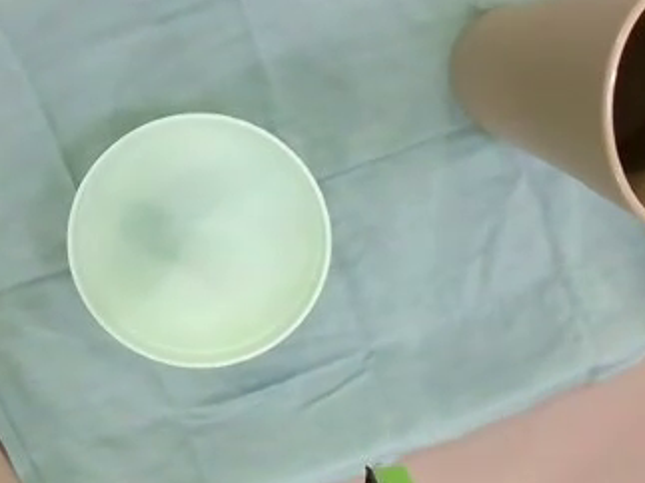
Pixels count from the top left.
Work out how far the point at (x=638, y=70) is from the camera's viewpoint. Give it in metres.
0.325 metres
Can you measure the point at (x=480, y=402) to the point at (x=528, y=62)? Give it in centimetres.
20.8 centimetres
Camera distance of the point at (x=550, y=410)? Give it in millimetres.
432 millimetres
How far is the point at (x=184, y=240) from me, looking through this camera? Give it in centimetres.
35.1 centimetres
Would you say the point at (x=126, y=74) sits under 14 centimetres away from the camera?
nope
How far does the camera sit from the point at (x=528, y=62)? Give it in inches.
10.1 inches
